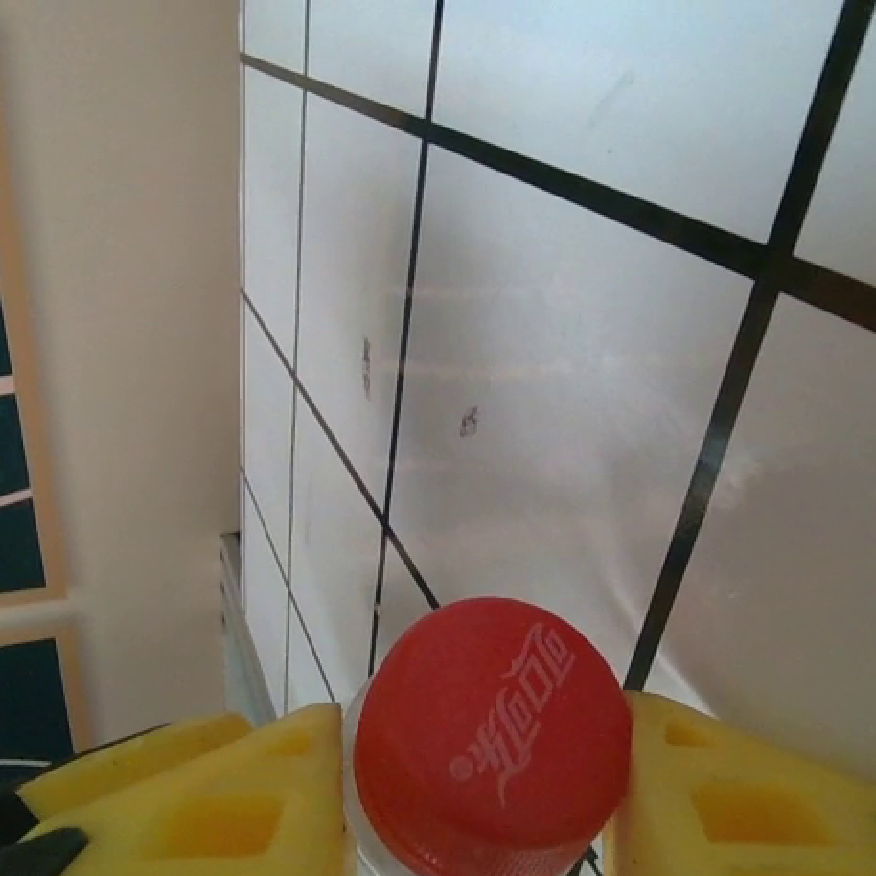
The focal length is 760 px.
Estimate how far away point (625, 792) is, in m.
0.07
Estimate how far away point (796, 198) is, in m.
0.08
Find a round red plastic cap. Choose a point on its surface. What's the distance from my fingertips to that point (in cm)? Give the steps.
Where the fingertips would meet: pixel (481, 747), depth: about 9.3 cm
Round red plastic cap: pixel (493, 738), depth: about 7.4 cm
Ahead = object depth - fingertip depth = 7.4 - 9.3 = -1.9 cm
Right of the fingertips: about 0.1 cm
Down from the fingertips: about -0.8 cm
Straight-line distance = sqrt(ahead^2 + right^2 + down^2) = sqrt((-1.9)^2 + 0.1^2 + (-0.8)^2) = 2.1 cm
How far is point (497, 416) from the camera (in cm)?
14.4
